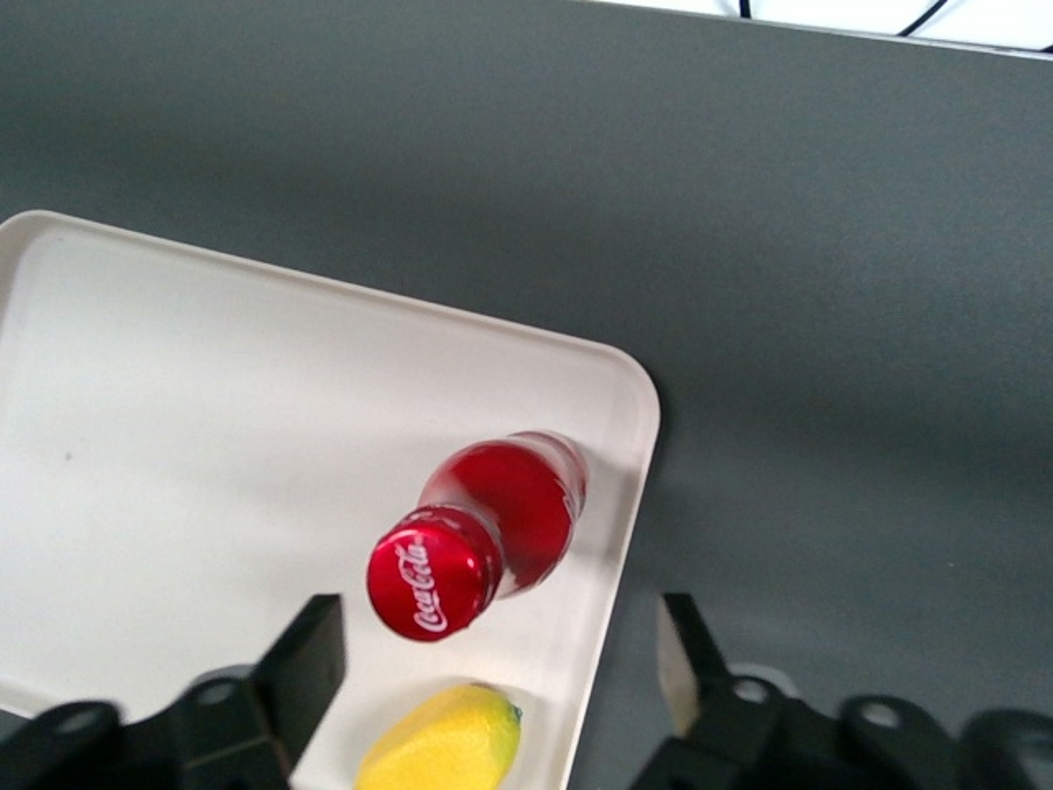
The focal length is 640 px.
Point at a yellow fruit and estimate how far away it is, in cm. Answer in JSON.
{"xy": [454, 741], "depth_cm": 27.6}
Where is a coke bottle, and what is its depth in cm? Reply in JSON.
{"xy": [487, 530], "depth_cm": 14.8}
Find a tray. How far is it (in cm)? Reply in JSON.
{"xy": [221, 420], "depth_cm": 33.7}
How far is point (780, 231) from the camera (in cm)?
30.9
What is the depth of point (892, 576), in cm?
29.9
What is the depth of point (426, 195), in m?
0.328
